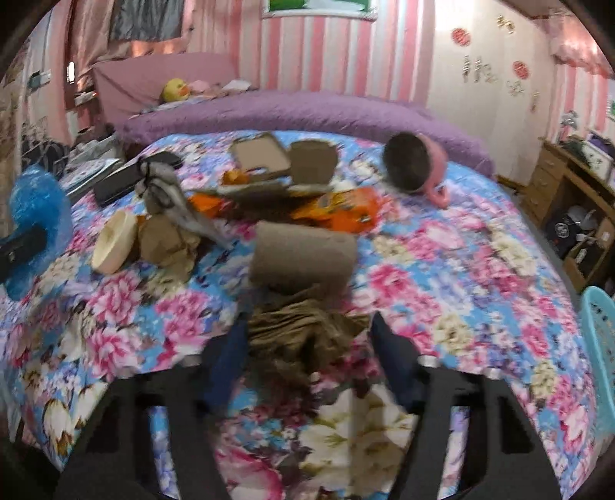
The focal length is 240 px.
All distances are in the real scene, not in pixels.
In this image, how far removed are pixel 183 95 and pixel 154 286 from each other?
78.84 inches

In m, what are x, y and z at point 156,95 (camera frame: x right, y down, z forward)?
(-1.204, -1.239, 1.273)

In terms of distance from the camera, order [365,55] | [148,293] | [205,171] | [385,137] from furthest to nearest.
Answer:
1. [365,55]
2. [385,137]
3. [205,171]
4. [148,293]

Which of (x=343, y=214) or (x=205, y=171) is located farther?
(x=205, y=171)

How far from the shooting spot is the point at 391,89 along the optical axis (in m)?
2.16

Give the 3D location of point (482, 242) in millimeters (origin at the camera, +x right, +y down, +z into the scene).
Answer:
(187, -11, 204)

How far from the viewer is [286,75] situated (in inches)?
89.83

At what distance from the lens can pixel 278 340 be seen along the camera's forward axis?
93 millimetres

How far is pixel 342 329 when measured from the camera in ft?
0.33

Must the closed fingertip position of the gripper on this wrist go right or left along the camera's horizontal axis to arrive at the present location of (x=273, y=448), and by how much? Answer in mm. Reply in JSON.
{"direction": "left", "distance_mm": 17}

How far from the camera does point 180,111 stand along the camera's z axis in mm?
1055

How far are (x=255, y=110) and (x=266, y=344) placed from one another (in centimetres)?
106.2

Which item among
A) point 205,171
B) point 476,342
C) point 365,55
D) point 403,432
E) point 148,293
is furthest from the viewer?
point 365,55

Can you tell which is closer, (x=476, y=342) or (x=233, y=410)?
(x=233, y=410)

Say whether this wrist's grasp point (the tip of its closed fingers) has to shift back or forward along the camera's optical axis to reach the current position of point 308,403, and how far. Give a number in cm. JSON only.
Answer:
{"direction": "back", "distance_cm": 2.8}

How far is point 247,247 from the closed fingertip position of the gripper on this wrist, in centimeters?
8.6

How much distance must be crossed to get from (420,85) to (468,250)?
2677 millimetres

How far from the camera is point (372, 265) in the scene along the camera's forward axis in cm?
17.5

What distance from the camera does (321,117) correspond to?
85.2 cm

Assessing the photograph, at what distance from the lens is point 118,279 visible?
151 mm

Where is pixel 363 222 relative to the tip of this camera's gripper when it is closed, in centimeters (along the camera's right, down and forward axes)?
(3.3, -5.5, 1.3)

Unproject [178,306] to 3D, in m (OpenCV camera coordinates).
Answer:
(-0.088, 0.036, 0.140)

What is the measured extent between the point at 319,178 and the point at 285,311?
0.19 m

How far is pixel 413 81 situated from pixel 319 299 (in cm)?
302.6

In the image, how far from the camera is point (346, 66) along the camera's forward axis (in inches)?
82.43

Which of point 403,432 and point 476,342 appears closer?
point 403,432

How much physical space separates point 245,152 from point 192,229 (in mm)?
230
